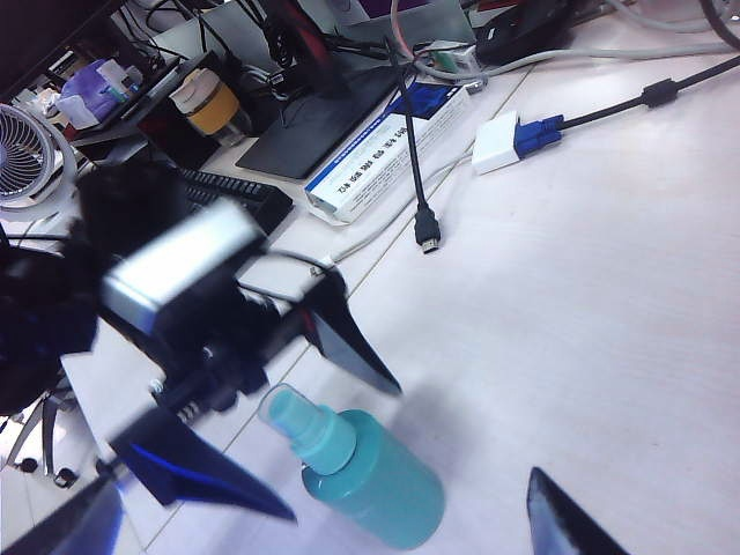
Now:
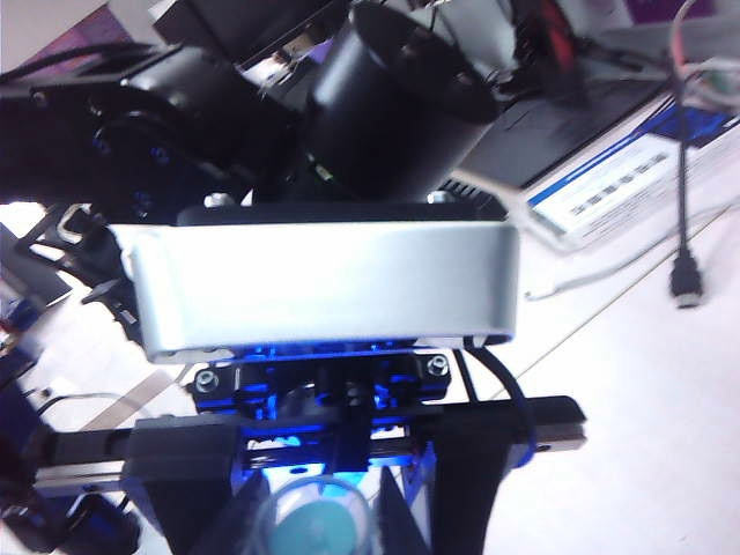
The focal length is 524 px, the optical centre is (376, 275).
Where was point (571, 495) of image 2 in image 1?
hidden
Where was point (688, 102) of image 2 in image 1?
[425, 80]
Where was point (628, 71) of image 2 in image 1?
[378, 59]
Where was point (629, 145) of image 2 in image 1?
[379, 124]
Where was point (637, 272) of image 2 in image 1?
[395, 231]
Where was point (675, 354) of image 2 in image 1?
[424, 291]
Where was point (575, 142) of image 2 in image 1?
[343, 129]
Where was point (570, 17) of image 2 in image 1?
[314, 17]
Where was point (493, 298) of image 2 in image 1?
moved
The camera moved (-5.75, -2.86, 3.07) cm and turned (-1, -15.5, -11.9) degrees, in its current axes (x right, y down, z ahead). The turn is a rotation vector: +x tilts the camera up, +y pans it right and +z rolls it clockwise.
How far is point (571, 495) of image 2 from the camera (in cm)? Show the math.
Same point in image 1: hidden, so can't triangulate
Estimated depth ≈ 32.0 cm
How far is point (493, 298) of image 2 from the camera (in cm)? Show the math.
Same point in image 1: it moved, so can't triangulate
Estimated depth ≈ 9.9 cm
